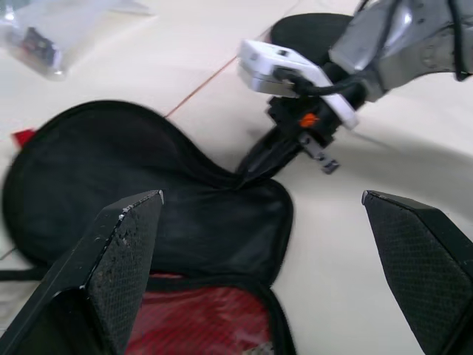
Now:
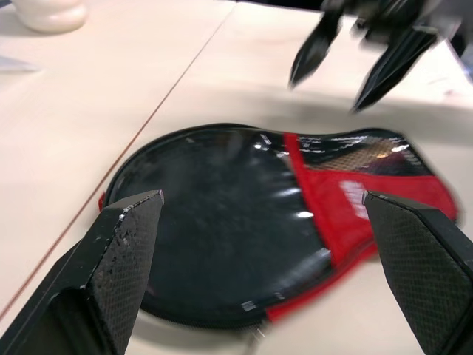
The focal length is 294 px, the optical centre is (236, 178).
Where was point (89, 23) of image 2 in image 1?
out of view
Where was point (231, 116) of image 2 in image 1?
hidden
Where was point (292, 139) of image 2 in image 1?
hidden
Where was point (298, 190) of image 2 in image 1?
hidden
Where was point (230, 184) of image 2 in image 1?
hidden
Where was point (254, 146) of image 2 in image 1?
hidden
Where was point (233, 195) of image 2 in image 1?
hidden
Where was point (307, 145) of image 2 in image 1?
hidden
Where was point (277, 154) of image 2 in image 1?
hidden
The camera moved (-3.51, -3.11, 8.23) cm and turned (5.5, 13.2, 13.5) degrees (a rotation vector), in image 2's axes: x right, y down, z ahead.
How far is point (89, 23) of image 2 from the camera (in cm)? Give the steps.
Match in image 1: out of view, so can't triangulate
Depth by eye ≈ 49.6 cm
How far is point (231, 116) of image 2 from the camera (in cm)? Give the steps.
Match in image 1: hidden, so can't triangulate
Depth by eye ≈ 32.5 cm
